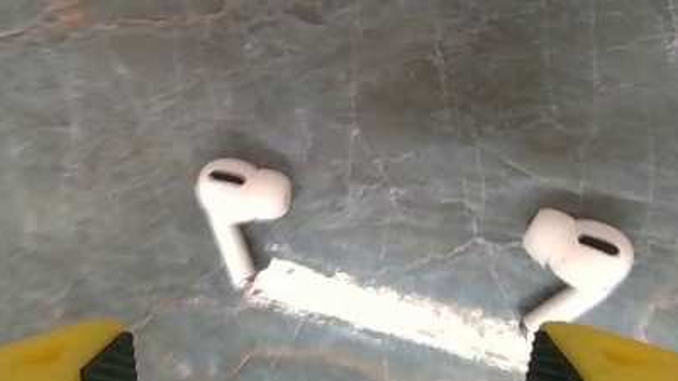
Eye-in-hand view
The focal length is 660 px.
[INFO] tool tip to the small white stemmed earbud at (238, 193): 69mm
